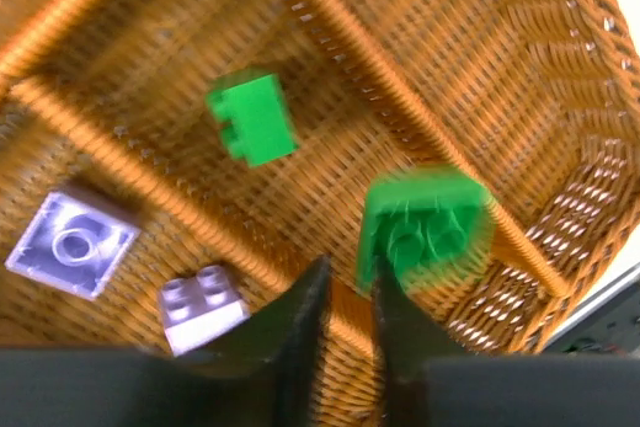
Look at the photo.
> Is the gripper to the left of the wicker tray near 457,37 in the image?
Yes
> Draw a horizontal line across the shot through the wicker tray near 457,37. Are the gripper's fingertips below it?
Yes.
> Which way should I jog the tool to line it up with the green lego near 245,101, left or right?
I'd say left.
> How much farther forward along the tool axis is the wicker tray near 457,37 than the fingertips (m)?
I'd say 0.142 m.
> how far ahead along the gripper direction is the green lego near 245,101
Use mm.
61 mm along the approach axis.
